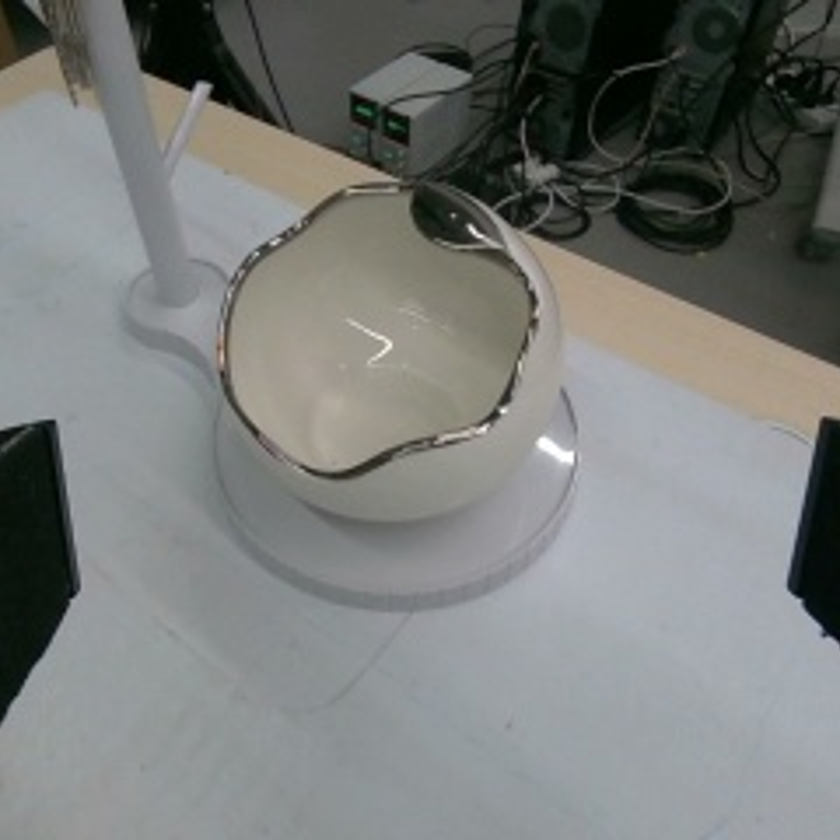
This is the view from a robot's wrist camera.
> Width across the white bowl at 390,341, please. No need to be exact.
12 cm
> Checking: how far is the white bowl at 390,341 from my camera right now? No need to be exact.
35 cm
